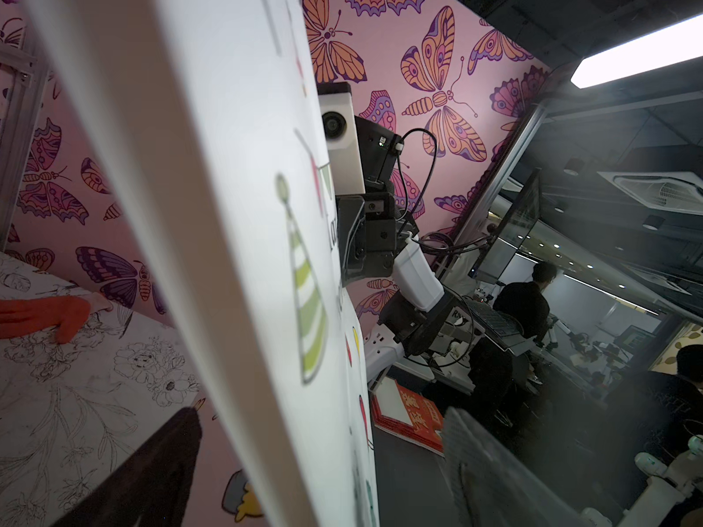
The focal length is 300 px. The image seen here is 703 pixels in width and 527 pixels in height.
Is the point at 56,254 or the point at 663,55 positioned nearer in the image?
the point at 663,55

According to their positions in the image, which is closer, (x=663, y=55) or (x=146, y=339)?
(x=663, y=55)

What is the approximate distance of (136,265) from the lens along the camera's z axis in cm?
68.4

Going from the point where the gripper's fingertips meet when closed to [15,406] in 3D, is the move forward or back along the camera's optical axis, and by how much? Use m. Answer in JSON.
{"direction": "forward", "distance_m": 0.294}

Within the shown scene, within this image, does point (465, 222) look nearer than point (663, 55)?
No

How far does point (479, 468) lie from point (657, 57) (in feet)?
2.218

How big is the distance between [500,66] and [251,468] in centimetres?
84.3

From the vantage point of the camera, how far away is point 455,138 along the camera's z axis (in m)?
0.715

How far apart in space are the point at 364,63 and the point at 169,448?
0.735 metres

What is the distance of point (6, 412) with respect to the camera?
37.9cm

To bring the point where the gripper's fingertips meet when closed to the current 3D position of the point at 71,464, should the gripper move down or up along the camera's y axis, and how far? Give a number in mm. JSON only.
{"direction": "down", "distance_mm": 210}

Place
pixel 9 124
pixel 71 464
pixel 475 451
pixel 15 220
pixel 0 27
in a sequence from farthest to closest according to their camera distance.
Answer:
pixel 15 220, pixel 9 124, pixel 0 27, pixel 71 464, pixel 475 451

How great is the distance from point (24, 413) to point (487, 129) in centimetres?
98.8

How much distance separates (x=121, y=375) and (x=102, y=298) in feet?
0.750

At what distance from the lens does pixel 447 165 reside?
2.390ft

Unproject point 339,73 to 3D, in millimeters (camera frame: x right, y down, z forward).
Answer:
(-30, -390, 644)

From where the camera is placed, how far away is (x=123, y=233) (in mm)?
660

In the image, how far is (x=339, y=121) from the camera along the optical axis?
215 mm

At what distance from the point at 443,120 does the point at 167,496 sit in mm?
770

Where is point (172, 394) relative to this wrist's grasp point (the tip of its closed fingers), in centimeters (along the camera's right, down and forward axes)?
(-33.8, 18.9, 45.1)

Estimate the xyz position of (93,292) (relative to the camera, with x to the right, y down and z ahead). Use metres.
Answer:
(-0.602, 0.064, 0.637)

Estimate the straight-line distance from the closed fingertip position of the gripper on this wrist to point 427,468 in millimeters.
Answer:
835

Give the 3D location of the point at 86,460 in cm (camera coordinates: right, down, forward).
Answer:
(-37.3, 26.1, 38.7)

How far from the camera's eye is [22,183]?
59.9cm

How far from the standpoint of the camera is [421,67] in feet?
2.174

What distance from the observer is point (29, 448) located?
1.190ft

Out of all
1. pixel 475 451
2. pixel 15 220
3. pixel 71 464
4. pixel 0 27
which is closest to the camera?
pixel 475 451
